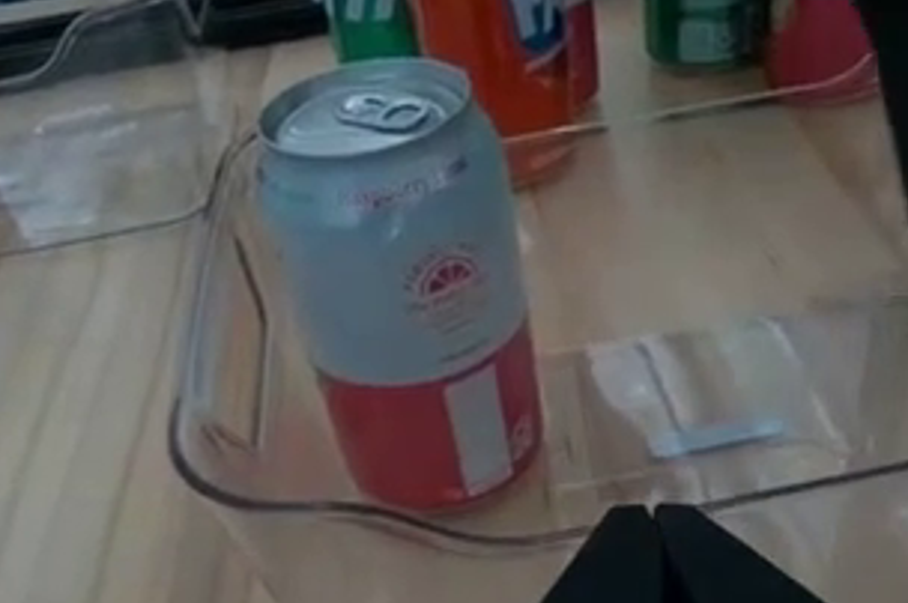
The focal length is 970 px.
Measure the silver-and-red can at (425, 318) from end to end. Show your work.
Actual size ≈ 12.7 cm
Edge pixels: (344, 66), (483, 495)
Size in the image = √((483 − 344)² + (495 − 66)²) = 451 px
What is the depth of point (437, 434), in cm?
27.2
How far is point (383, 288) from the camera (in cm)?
23.8
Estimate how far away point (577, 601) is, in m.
0.08
